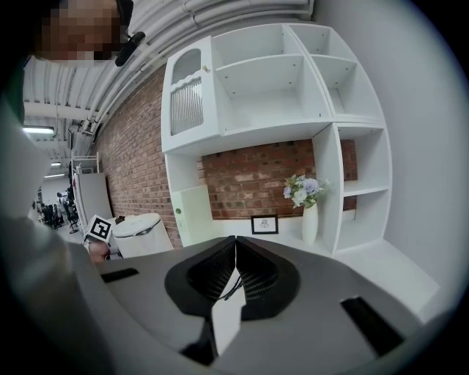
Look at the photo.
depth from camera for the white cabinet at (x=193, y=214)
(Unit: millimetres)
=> About 518 millimeters
